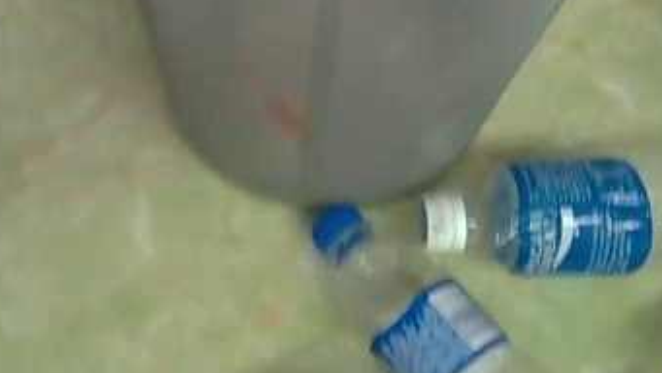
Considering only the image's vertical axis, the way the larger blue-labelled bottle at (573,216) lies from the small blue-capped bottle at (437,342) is up.
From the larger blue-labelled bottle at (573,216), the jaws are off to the left as seen in the photo.
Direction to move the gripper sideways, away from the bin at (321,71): left.
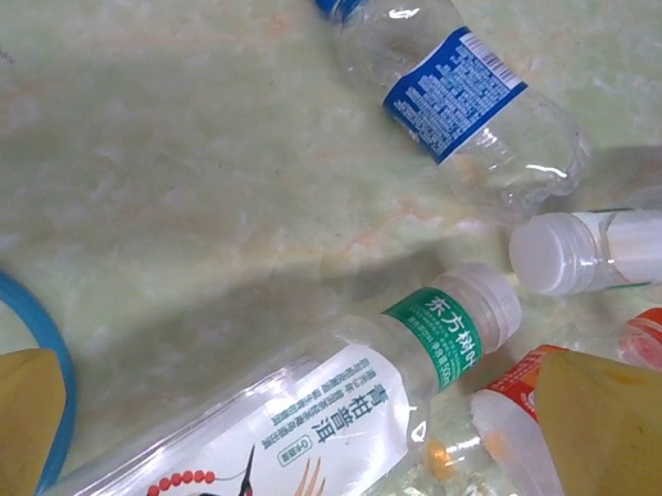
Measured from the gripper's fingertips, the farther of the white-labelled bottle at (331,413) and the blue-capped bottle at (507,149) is the blue-capped bottle.
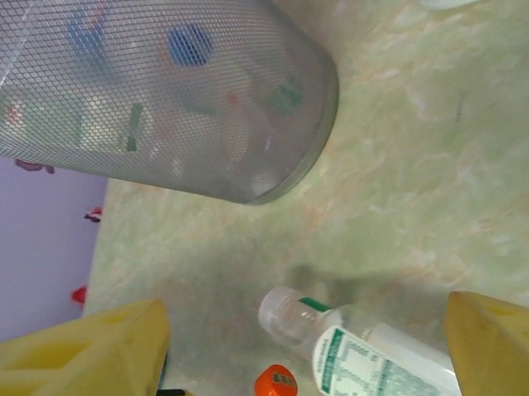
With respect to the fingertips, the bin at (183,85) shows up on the left side of the frame.
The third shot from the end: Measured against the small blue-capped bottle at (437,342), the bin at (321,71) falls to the left in the image.
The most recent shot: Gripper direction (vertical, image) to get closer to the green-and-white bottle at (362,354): down.
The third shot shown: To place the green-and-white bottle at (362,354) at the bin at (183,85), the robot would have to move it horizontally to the left in the image.
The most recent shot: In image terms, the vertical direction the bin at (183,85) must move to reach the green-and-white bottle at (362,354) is down.
